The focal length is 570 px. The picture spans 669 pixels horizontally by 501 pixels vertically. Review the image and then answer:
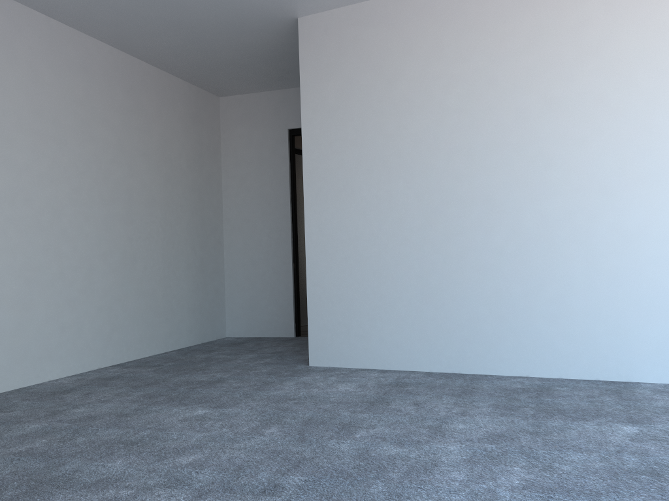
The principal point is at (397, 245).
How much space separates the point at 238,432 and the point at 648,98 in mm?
2726

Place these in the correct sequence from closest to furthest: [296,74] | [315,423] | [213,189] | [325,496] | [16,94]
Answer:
[325,496], [315,423], [16,94], [296,74], [213,189]

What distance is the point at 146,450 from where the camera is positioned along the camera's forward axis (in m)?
2.29

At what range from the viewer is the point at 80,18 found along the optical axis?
4.02 meters

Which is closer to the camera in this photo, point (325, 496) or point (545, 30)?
point (325, 496)

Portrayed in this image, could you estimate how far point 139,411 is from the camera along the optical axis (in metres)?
2.92

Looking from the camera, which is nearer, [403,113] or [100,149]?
[403,113]

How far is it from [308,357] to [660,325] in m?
2.54

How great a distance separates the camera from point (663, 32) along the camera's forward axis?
315cm

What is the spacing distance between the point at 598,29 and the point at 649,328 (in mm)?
1718

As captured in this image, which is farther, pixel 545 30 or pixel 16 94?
pixel 16 94

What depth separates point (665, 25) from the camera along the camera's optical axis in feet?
10.3

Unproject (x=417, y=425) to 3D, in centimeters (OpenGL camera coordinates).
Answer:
(9, -79, -251)

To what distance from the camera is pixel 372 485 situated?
1.84m

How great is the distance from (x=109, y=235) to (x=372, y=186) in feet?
7.05

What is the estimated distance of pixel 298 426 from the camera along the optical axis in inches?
101

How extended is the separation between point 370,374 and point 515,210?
1385 millimetres

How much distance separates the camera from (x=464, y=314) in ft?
11.8

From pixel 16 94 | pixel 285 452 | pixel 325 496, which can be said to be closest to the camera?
pixel 325 496

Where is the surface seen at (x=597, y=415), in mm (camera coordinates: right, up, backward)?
(888, -760, -2558)

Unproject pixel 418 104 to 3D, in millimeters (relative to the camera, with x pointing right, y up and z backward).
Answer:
(136, 919, -3746)

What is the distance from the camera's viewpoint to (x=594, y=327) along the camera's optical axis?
3.28m

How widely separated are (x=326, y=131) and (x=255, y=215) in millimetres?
2123
